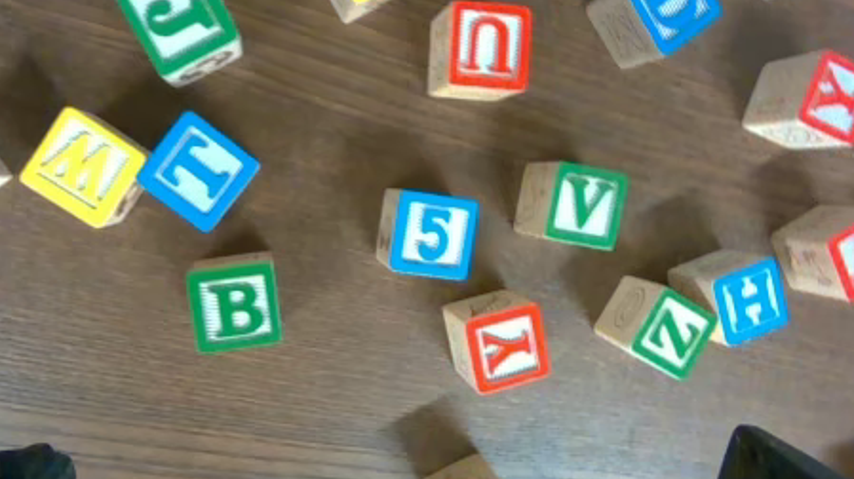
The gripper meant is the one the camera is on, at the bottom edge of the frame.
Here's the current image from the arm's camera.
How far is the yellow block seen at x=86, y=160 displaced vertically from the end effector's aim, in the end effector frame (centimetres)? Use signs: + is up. 1.1
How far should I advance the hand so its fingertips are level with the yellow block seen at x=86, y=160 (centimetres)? 12.7
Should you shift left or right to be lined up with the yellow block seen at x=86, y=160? left
